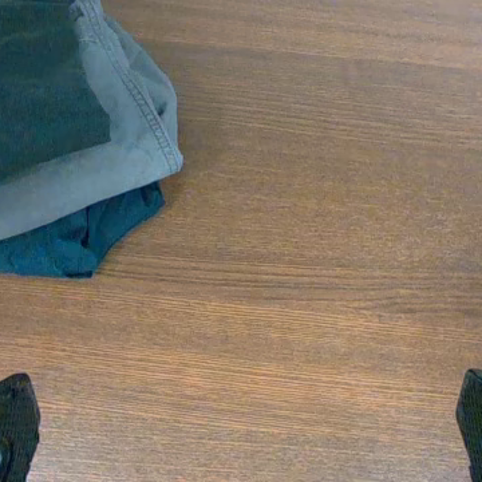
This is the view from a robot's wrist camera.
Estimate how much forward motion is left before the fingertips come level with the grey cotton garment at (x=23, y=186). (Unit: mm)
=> 229 millimeters
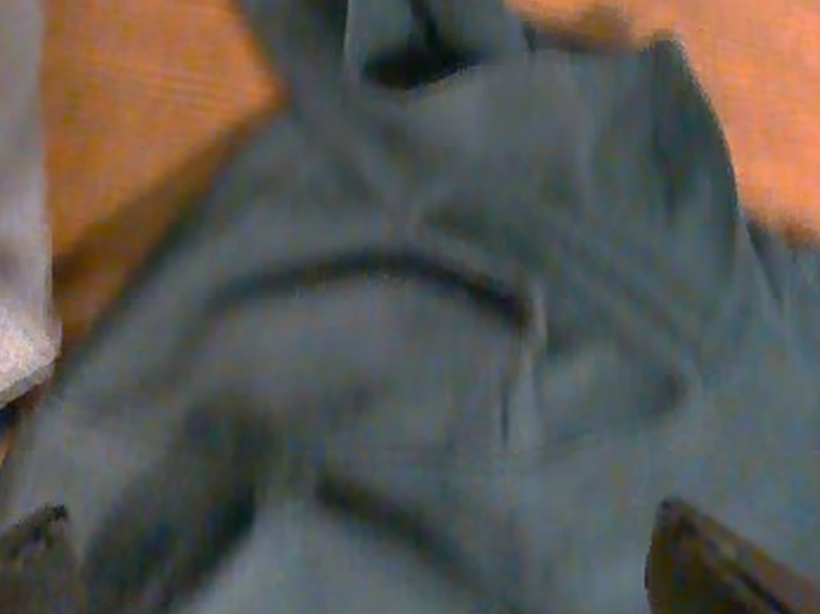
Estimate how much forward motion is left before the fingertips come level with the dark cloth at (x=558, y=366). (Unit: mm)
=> 130 millimeters
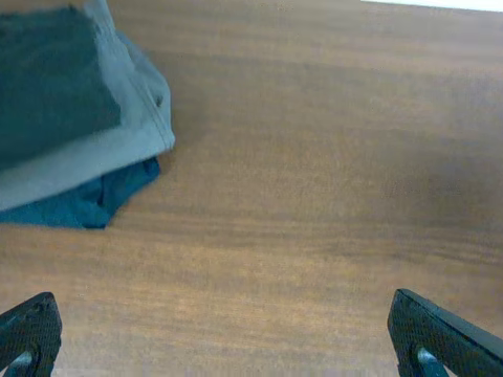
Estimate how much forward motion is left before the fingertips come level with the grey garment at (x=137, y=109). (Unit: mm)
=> 289 millimeters
